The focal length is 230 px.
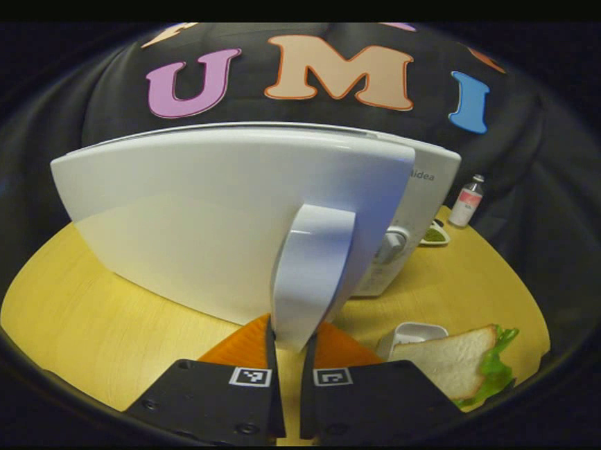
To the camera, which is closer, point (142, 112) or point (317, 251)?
point (317, 251)

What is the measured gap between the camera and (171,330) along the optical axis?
7.84 inches

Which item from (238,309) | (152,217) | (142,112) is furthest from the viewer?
(142,112)

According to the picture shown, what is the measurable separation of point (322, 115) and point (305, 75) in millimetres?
125

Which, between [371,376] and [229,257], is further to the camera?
[229,257]

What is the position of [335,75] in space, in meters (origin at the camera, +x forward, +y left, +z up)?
(0.390, -0.083, 0.390)

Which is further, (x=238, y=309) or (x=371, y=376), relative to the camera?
(x=238, y=309)

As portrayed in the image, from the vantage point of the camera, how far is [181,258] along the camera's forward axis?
0.145 meters

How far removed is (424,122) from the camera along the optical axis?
17.51 inches

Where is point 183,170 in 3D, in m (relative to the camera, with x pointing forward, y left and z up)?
(0.094, 0.056, 0.031)

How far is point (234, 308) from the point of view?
0.180 metres

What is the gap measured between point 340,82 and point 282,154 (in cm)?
48.2

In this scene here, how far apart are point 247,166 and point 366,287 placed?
239mm

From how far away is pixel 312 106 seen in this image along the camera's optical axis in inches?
17.71

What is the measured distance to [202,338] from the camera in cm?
20.0

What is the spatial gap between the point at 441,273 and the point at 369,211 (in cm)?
34.5

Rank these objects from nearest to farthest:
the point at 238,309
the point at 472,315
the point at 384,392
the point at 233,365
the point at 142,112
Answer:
the point at 384,392 → the point at 233,365 → the point at 238,309 → the point at 472,315 → the point at 142,112

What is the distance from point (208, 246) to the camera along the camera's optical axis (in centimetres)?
12.6

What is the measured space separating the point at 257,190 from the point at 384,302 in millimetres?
269

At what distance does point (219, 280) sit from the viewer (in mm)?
151

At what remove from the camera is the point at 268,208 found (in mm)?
98

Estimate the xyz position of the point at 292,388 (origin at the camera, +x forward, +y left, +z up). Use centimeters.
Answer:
(15.6, 0.6, -17.6)

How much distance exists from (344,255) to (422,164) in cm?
13.4
